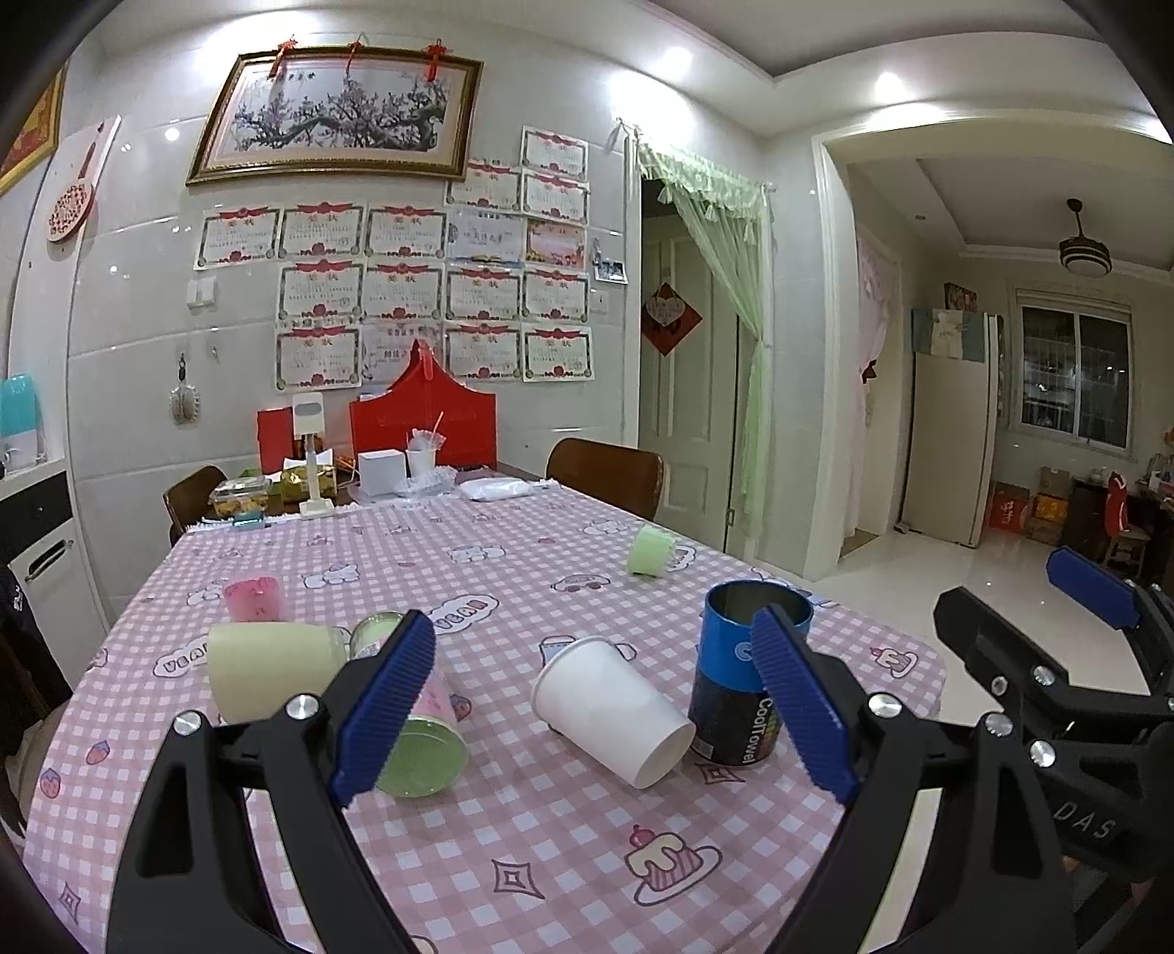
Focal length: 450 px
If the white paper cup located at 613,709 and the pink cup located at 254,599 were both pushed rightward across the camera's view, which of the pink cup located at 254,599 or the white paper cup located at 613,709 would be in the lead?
the white paper cup
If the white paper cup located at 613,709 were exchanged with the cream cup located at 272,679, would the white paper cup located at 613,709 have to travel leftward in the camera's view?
yes
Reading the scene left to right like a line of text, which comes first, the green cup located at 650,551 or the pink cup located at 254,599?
the pink cup
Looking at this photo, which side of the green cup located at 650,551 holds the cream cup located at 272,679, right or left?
left
